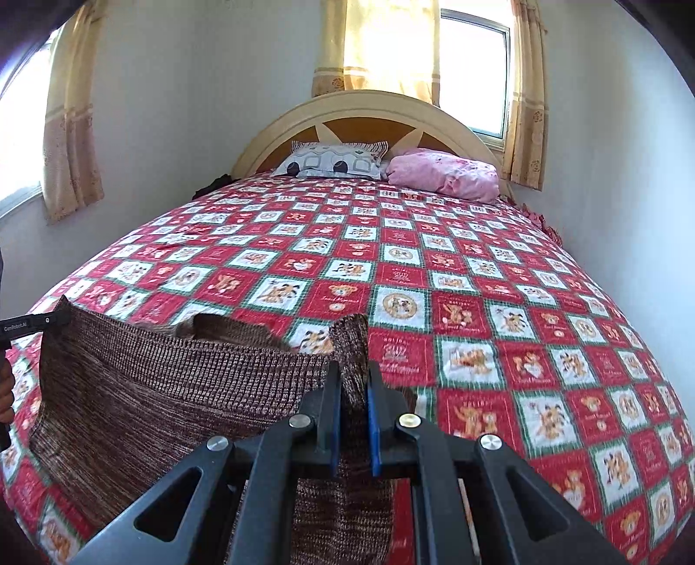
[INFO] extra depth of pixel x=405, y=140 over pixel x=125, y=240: 76.7 cm
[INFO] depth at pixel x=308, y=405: 8.6 cm
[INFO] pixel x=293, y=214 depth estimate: 75.2 cm
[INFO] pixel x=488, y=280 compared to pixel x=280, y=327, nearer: pixel x=280, y=327
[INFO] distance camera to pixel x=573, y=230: 141.0 cm
